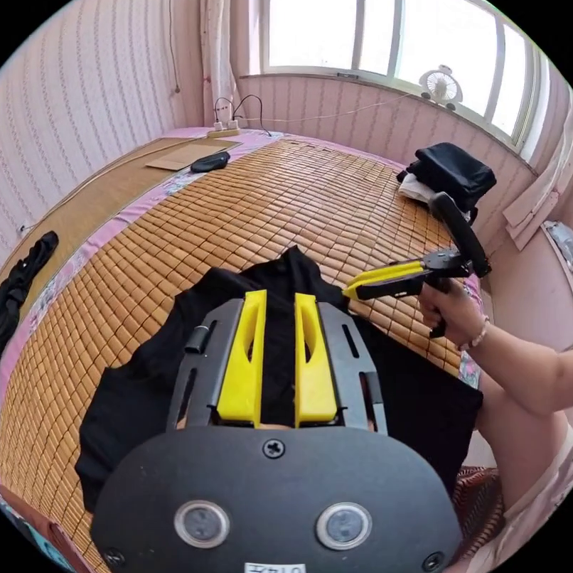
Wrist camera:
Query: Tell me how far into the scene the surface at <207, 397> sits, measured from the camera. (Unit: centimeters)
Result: Around 6.1 cm.
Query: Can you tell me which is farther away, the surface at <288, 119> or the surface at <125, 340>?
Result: The surface at <288, 119>.
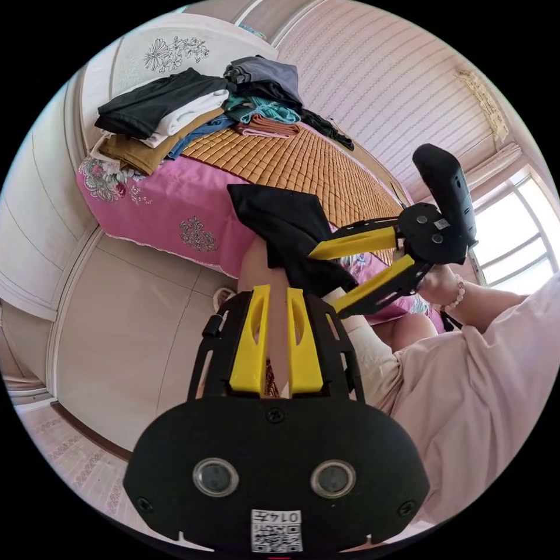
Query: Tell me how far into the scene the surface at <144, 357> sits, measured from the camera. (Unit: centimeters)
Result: Around 54.9 cm.
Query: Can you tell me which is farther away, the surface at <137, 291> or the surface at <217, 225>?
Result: The surface at <137, 291>.
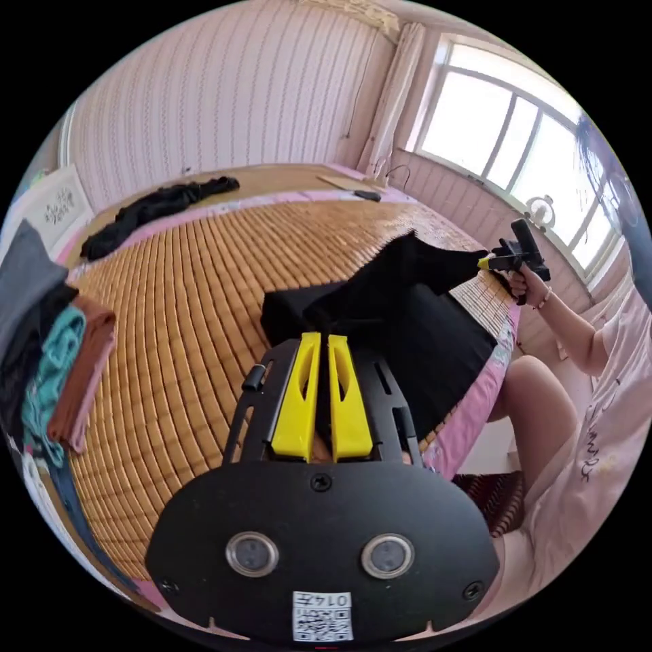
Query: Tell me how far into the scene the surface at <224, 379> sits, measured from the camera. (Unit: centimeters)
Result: Around 26.7 cm.
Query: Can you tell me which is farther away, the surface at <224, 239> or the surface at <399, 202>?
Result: The surface at <399, 202>.
